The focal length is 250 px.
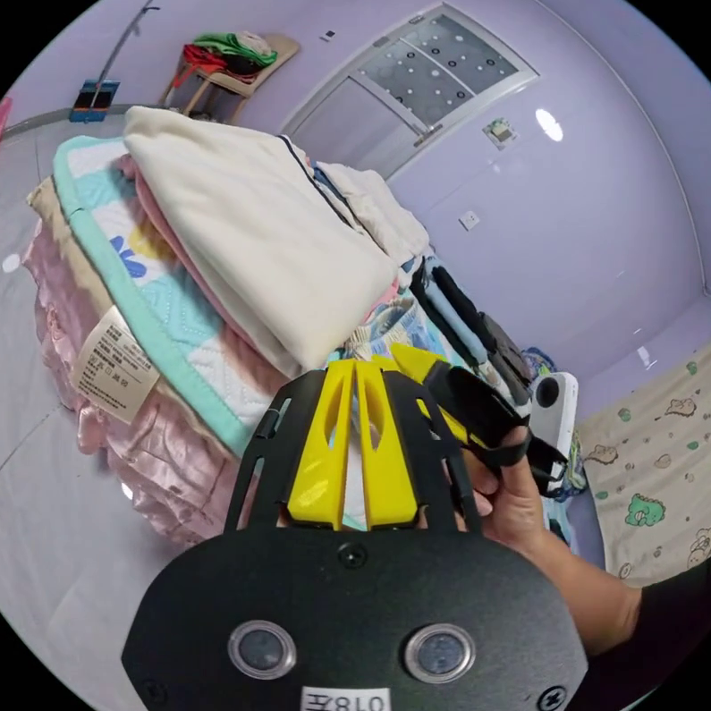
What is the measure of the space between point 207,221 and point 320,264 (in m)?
0.098

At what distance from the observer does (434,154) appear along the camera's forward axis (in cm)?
138.2

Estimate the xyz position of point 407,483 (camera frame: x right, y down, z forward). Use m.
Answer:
(0.015, 0.037, 0.067)

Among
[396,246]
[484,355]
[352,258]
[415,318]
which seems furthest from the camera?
[484,355]

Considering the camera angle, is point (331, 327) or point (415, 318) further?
point (415, 318)

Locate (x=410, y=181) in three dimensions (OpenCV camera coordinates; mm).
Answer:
(394, -1249, 1533)

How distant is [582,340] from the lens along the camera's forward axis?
1622mm

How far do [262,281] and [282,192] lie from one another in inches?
5.64

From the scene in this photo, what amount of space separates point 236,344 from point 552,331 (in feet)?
7.543

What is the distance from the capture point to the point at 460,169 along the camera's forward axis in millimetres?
1383

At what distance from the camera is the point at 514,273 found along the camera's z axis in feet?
5.296

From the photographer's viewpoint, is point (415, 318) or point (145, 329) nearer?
point (145, 329)

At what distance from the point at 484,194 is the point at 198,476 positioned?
2.044m

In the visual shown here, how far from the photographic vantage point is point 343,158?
61.59 inches

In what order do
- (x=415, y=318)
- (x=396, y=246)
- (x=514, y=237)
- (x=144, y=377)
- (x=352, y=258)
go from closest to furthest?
1. (x=144, y=377)
2. (x=352, y=258)
3. (x=415, y=318)
4. (x=396, y=246)
5. (x=514, y=237)

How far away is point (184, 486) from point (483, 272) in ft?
6.641

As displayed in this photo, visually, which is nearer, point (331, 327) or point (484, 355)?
point (331, 327)

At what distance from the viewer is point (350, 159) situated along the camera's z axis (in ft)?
5.114

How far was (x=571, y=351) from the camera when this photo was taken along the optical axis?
169.9cm

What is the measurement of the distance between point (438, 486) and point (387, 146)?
6.844ft

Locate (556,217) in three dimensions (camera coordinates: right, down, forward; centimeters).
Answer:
(145.8, -101.4, 130.5)

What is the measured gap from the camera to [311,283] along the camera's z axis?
0.186 metres

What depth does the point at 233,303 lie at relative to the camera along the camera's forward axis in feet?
0.539
